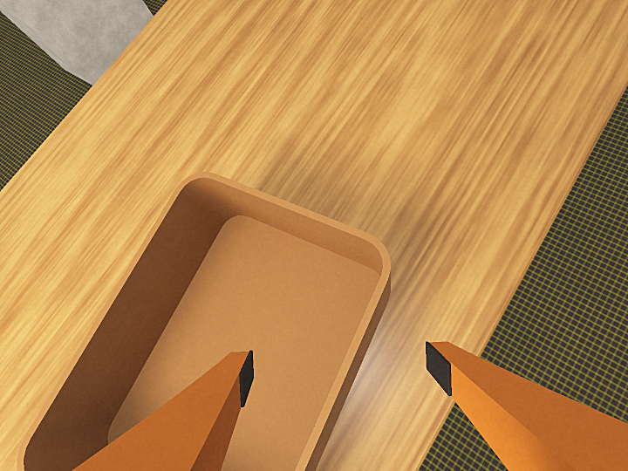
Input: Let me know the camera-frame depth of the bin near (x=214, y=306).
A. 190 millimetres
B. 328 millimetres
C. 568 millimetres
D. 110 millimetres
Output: B
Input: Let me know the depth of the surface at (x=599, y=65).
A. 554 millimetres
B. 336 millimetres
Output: B
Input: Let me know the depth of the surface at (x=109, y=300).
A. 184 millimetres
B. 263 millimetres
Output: B
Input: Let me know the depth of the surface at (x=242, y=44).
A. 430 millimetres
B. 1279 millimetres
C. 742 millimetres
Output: A
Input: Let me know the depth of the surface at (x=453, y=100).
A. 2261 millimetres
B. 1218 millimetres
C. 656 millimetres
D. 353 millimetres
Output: D
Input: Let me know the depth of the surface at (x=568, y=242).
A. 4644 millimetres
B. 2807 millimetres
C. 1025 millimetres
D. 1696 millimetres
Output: C
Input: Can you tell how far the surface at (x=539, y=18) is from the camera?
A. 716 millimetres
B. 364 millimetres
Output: B
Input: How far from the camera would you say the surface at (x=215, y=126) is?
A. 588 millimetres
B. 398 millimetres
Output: B
